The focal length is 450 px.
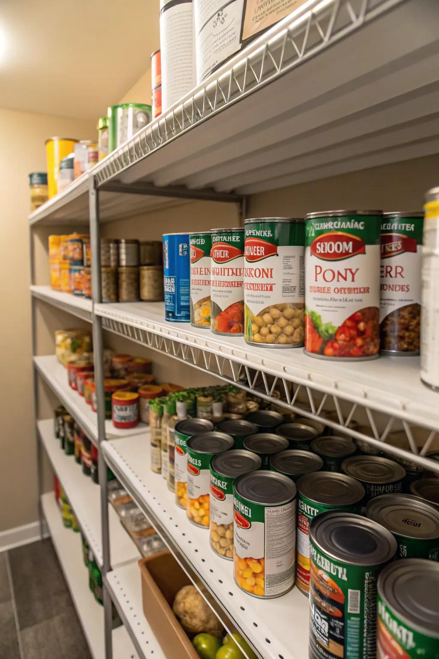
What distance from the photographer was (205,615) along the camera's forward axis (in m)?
1.10

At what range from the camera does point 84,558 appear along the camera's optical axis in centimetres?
218

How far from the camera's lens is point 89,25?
1.67 m

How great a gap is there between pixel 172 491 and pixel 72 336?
65.4 inches

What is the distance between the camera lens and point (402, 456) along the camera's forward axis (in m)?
0.42

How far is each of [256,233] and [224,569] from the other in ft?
1.99

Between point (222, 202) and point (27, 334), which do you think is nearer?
point (222, 202)

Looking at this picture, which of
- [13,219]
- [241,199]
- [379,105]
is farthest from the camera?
[13,219]

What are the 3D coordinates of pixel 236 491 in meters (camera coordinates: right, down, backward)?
(0.03, 0.27, -0.75)

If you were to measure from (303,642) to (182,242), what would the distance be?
77cm

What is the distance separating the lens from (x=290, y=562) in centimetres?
74

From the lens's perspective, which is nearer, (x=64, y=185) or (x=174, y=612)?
(x=174, y=612)

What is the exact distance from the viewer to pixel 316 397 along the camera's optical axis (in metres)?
1.23

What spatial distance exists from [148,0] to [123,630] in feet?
7.44

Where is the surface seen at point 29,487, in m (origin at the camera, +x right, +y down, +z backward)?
(-1.22, 1.01, -2.86)

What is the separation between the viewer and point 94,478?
6.98 feet

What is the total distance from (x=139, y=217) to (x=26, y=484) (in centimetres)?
185

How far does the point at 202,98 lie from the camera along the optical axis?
2.24ft

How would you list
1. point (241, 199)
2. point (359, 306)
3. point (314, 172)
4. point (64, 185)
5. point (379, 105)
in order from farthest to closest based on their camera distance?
point (64, 185), point (241, 199), point (314, 172), point (379, 105), point (359, 306)

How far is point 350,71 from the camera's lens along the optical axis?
56 cm

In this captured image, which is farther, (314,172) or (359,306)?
(314,172)

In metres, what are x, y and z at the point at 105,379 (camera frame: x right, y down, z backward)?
(-0.47, 0.21, -1.86)

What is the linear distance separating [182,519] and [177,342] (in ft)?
1.36
